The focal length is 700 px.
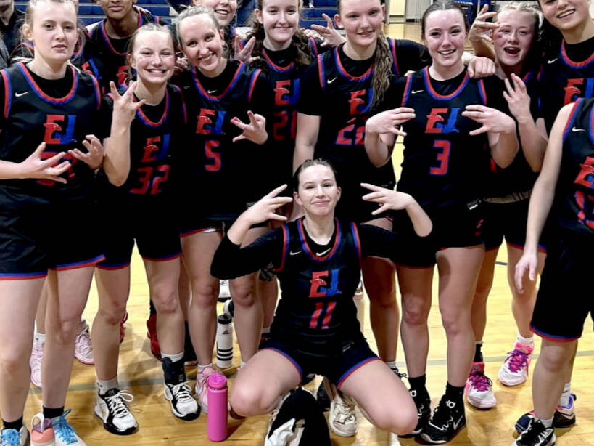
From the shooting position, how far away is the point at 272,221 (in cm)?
325

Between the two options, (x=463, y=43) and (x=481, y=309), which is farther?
(x=481, y=309)

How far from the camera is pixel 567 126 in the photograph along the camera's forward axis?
103 inches

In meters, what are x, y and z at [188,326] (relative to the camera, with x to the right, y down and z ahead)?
(-0.54, 0.51, 3.52)

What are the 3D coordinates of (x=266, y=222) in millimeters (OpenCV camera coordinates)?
(-138, -2, 3174)

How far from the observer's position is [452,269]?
9.57 feet

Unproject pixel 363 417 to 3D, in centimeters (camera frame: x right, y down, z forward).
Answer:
(31, 90, 331)

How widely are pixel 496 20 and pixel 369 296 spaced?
1351 mm

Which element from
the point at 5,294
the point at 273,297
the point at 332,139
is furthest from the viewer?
the point at 273,297

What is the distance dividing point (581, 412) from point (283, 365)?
1.52m

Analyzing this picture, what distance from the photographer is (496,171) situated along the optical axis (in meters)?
3.03

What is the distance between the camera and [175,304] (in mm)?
3170

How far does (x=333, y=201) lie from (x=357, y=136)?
374 millimetres

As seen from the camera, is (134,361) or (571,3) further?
(134,361)

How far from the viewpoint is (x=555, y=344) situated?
2.73 m

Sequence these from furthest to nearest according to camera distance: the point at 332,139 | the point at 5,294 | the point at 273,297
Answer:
the point at 273,297 → the point at 332,139 → the point at 5,294

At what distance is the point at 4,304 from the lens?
2571 millimetres

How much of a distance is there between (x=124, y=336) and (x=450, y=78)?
2355 millimetres

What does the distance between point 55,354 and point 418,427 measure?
1580mm

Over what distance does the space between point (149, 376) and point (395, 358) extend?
4.11 feet

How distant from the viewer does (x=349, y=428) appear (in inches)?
123

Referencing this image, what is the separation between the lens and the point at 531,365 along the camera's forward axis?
380cm

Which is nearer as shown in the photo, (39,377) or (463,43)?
(463,43)
